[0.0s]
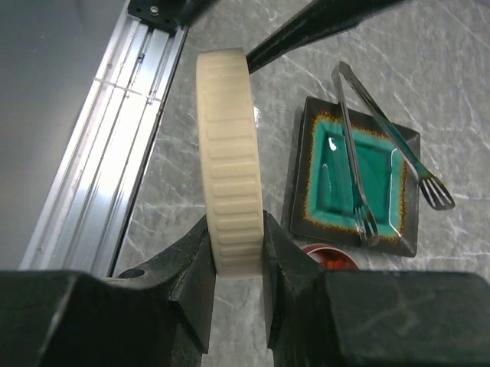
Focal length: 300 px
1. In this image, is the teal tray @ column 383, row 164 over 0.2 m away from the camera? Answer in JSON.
{"estimate": true}
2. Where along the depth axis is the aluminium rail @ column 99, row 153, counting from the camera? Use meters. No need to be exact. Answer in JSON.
{"estimate_m": 0.37}
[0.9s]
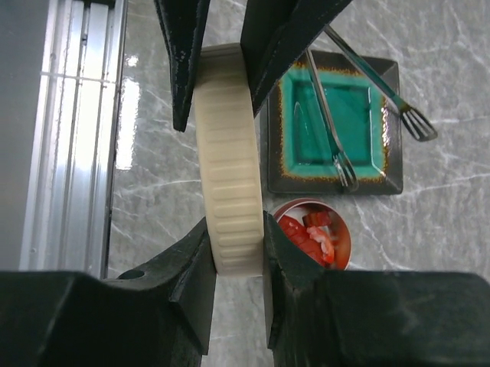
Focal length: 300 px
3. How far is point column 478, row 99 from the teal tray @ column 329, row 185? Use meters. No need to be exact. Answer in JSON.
{"estimate_m": 0.34}
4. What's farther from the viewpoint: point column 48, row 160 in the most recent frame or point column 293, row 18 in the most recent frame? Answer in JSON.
{"estimate": "point column 48, row 160 in the most recent frame"}
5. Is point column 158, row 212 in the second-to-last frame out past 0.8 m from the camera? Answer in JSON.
{"estimate": false}
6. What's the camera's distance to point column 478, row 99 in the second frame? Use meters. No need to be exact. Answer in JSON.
{"estimate_m": 0.52}
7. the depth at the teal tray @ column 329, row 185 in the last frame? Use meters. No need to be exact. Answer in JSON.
{"estimate_m": 0.42}
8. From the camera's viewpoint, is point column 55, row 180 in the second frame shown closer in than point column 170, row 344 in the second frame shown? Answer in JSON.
{"estimate": false}
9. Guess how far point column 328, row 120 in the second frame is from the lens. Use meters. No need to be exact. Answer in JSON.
{"estimate_m": 0.40}
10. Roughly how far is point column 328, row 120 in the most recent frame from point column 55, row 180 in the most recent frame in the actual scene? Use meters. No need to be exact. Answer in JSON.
{"estimate_m": 0.35}
